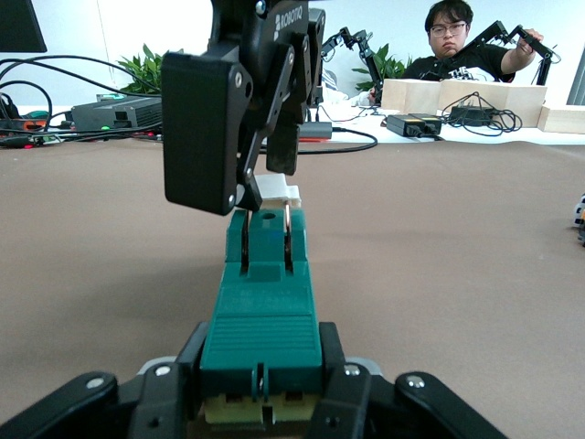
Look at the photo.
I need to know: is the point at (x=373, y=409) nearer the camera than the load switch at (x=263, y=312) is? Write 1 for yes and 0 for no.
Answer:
1
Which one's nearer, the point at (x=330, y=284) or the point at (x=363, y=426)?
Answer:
The point at (x=363, y=426)
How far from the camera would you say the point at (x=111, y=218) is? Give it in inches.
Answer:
12 inches
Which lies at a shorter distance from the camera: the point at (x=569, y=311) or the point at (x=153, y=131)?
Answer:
The point at (x=569, y=311)
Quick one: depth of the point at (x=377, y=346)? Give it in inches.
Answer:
7 inches
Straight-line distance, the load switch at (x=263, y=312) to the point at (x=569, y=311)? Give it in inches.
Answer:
7 inches
